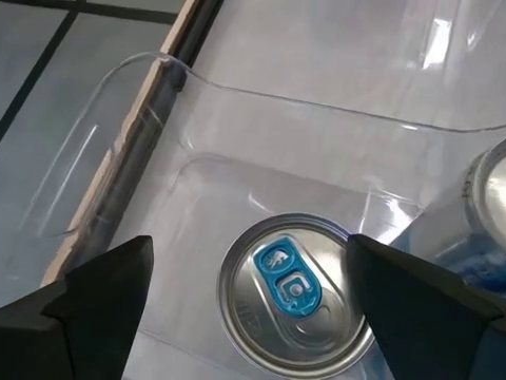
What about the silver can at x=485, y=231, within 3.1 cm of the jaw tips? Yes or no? No
